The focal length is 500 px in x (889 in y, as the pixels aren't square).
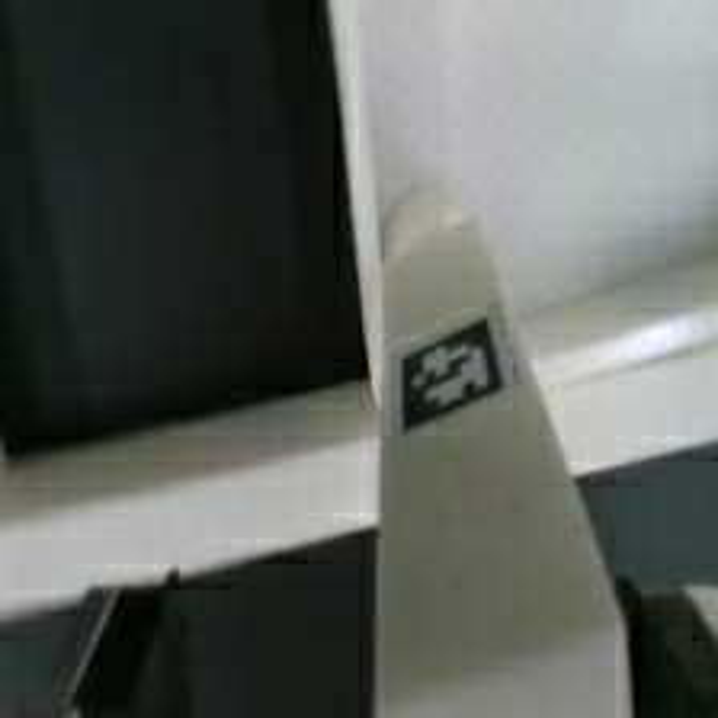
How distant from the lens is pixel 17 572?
0.175m

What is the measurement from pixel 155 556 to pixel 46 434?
0.183ft

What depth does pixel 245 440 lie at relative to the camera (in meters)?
0.183

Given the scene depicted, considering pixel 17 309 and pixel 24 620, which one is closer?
pixel 17 309

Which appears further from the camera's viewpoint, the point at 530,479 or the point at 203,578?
the point at 203,578

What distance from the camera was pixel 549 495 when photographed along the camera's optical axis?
3.22 inches

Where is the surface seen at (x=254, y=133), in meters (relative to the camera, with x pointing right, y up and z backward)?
(-0.038, 0.043, -0.177)

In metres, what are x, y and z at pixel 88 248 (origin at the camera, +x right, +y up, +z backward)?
(-0.098, 0.021, -0.180)

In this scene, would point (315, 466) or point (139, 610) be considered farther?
point (315, 466)

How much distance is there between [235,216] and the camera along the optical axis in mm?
182

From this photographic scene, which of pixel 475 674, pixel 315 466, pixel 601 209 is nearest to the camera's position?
pixel 475 674

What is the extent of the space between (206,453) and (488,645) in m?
0.134

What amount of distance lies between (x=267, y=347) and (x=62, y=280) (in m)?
0.073

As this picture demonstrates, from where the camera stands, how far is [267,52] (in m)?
0.173

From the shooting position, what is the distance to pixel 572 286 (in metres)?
0.198

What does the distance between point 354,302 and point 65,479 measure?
111 millimetres

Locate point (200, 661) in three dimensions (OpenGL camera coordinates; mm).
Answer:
(-71, -75, -220)

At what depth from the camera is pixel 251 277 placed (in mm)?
187

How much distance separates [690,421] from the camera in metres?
0.182

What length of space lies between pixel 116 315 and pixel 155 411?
24mm

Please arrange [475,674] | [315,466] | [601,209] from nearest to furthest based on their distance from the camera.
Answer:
[475,674], [315,466], [601,209]

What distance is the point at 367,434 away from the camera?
17.6 centimetres

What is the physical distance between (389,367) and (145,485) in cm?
10.1
